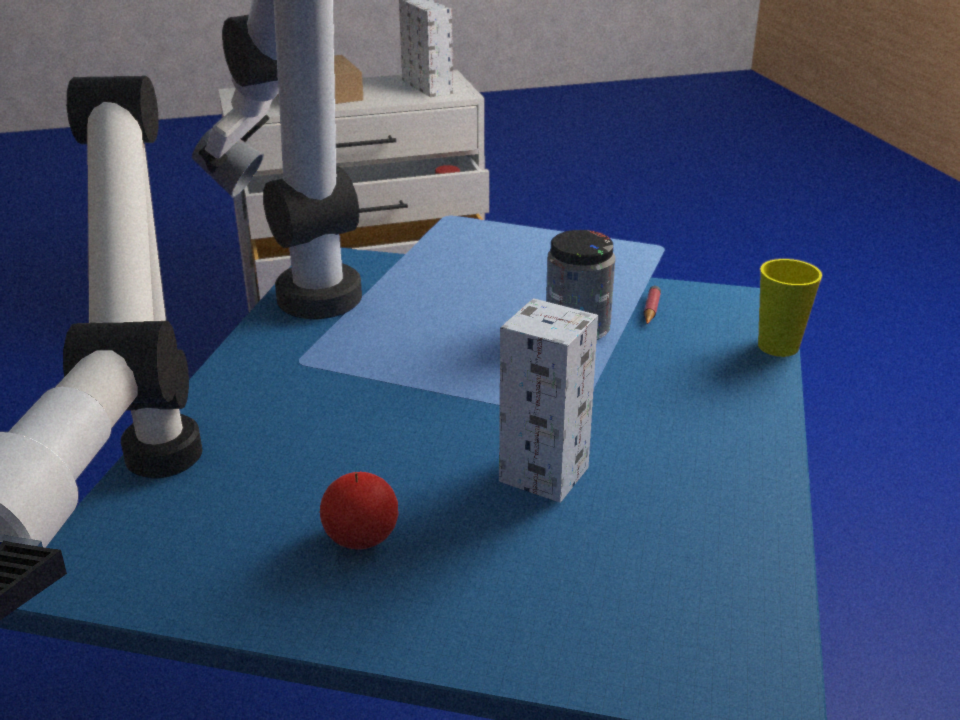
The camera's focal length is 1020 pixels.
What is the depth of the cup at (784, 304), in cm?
129.3
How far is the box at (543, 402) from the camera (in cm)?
106.8
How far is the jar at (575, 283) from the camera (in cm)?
129.4
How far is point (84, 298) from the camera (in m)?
3.019
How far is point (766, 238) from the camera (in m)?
3.366
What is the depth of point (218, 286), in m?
3.083
